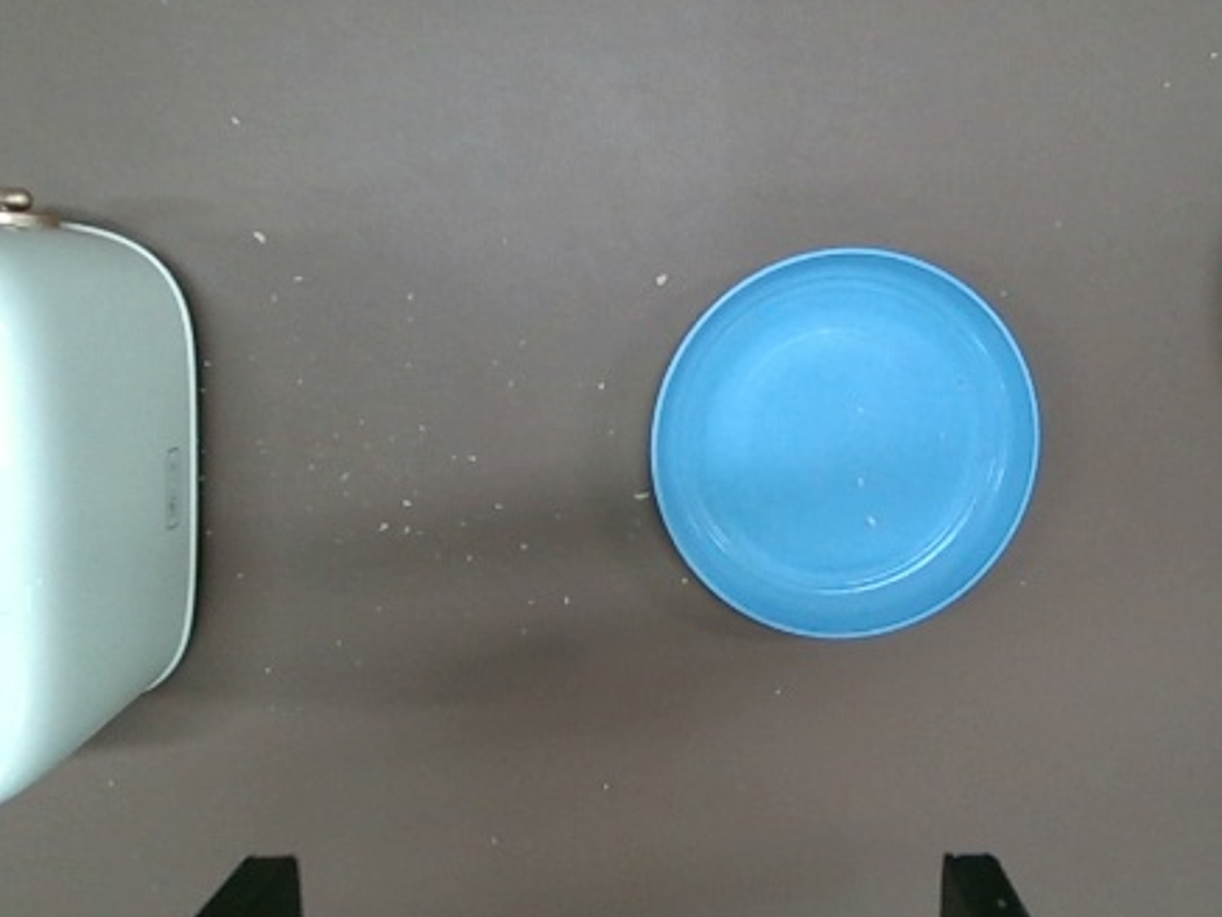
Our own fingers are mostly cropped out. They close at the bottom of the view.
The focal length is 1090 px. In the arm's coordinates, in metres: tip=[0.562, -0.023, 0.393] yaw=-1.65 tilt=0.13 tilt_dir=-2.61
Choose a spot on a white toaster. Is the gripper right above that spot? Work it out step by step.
White toaster: at (4, 322)
Going straight down, the gripper lands at: (614, 436)
Gap right in the image ≈ -0.209 m
Gap up in the image ≈ 0.074 m
Image right, in the arm's axes = (cos(yaw), sin(yaw)) = (cos(-1.65), sin(-1.65)) = (-0.079, -0.997)
Image up, in the arm's axes = (-sin(yaw), cos(yaw)) = (0.997, -0.079)
Move = gap right * image right + gap up * image up = -0.209 * (-0.079, -0.997) + 0.074 * (0.997, -0.079) = (0.090, 0.203) m
Target = tip + move = (0.562, -0.023) + (0.090, 0.203) = (0.652, 0.180) m
Length of the move = sqrt(0.090^2 + 0.203^2) = 0.222 m
Lined up (within 0.02 m)? 0.222 >= 0.02, so no
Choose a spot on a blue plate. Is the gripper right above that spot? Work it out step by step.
Blue plate: at (848, 412)
Going straight down, the gripper lands at: (614, 436)
Gap right in the image ≈ 0.121 m
Gap up in the image ≈ 0.010 m
Image right, in the arm's axes = (cos(yaw), sin(yaw)) = (cos(-1.65), sin(-1.65)) = (-0.079, -0.997)
Image up, in the arm's axes = (-sin(yaw), cos(yaw)) = (0.997, -0.079)
Move = gap right * image right + gap up * image up = 0.121 * (-0.079, -0.997) + 0.010 * (0.997, -0.079) = (0.000, -0.121) m
Target = tip + move = (0.562, -0.023) + (0.000, -0.121) = (0.562, -0.144) m
Length of the move = sqrt(0.000^2 + (-0.121)^2) = 0.121 m
Lined up (within 0.02 m)? 0.121 >= 0.02, so no
